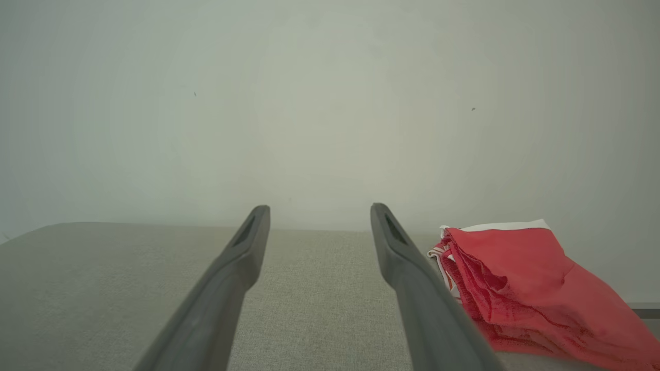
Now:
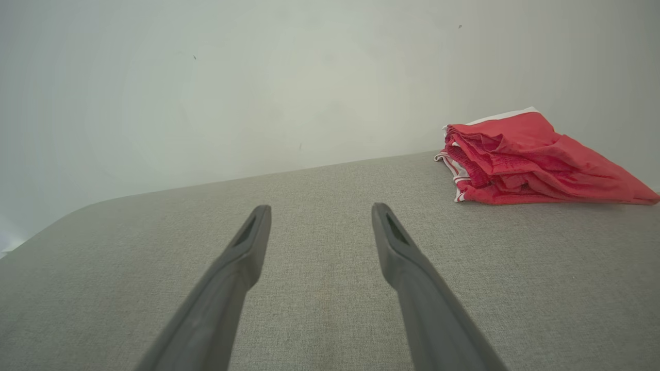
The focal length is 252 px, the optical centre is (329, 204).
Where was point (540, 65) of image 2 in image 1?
[553, 160]
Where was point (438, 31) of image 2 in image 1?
[450, 110]
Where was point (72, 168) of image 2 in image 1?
[51, 178]
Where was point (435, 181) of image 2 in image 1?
hidden
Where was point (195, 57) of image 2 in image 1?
[194, 95]
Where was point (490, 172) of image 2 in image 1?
[487, 316]
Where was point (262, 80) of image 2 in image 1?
[260, 129]
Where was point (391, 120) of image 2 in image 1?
[389, 189]
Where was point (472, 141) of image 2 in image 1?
[471, 264]
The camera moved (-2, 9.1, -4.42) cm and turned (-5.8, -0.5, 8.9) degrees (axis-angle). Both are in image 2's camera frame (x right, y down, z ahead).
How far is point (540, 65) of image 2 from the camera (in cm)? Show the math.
Match in image 1: (553, 160)
Lens distortion: too large to triangulate
Depth by eye ≈ 52.1 cm
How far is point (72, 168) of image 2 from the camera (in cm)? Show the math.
Match in image 1: (51, 178)
Lens distortion: too large to triangulate
Depth by eye ≈ 71.8 cm
